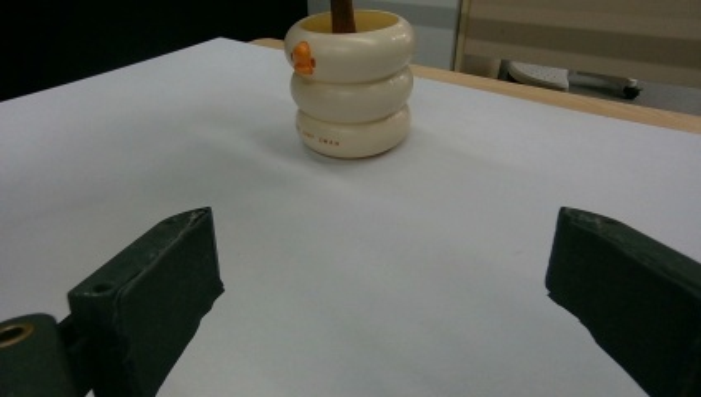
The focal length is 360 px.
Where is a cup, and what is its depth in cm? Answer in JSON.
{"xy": [351, 83], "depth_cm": 26.2}
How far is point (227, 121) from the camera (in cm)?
37.5
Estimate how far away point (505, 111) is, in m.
0.362
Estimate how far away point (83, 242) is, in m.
0.241
